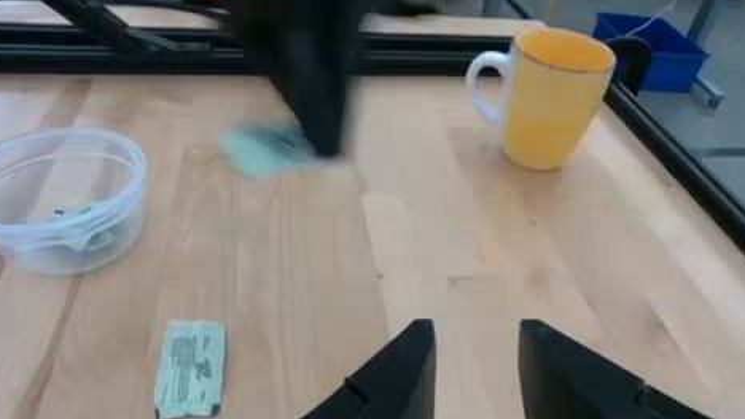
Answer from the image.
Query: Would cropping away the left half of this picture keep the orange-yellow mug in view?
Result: Yes
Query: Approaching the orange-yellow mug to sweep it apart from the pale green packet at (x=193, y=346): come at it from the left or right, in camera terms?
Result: Left
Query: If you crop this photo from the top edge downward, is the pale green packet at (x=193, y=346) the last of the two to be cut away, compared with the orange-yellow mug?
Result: Yes
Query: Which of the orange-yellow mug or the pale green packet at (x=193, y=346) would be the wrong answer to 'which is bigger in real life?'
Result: The pale green packet
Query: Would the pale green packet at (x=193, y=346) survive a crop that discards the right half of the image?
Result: Yes
